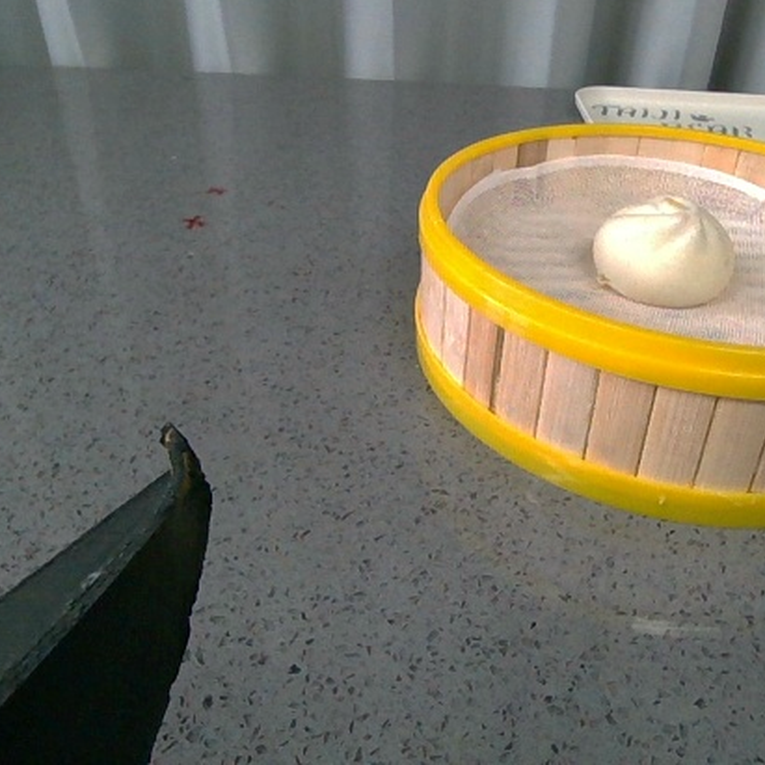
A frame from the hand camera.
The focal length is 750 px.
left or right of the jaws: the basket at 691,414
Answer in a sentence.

The side of the gripper that the basket at 691,414 is on is the right.

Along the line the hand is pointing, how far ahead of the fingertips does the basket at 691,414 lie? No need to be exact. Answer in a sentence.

The forward offset of the basket at 691,414 from the gripper's fingertips along the gripper's axis is 4 in.

